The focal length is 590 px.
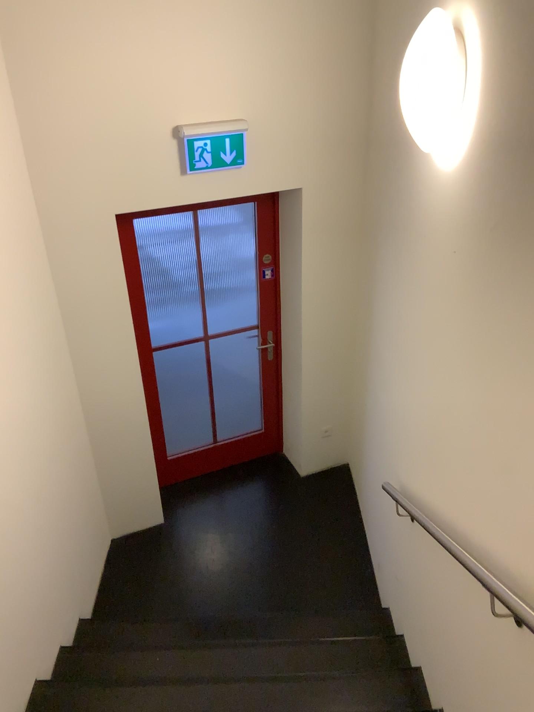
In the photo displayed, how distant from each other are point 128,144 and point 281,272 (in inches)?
52.9

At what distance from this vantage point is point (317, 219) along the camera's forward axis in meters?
3.38

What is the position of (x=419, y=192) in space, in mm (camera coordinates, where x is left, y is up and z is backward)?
(-587, 595, -2256)

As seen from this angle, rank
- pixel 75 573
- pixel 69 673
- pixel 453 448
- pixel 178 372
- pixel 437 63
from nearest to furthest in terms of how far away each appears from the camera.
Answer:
pixel 437 63 → pixel 453 448 → pixel 69 673 → pixel 75 573 → pixel 178 372

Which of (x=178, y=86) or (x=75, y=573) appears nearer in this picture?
(x=178, y=86)

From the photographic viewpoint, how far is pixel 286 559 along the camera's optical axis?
3.65 metres

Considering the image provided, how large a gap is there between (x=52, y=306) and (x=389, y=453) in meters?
1.82

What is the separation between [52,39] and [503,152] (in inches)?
77.8

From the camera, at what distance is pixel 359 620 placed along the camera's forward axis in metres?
3.05

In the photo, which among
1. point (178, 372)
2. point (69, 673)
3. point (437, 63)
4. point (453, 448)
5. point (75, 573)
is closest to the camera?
point (437, 63)

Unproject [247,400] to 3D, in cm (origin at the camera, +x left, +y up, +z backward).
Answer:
(13, -38, -430)

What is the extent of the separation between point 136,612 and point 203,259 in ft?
6.72

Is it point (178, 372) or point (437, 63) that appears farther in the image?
point (178, 372)

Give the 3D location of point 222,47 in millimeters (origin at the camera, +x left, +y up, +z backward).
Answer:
(203, 1411, -2777)

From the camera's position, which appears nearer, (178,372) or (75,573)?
(75,573)

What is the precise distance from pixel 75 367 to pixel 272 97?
1735mm

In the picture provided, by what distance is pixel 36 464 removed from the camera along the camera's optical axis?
8.52 feet

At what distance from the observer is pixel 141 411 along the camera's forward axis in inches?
140

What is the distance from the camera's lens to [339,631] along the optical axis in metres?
2.93

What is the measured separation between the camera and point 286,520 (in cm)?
397

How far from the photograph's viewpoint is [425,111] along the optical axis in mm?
1796

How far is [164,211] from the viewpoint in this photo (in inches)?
119

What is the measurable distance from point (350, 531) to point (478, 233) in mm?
2680
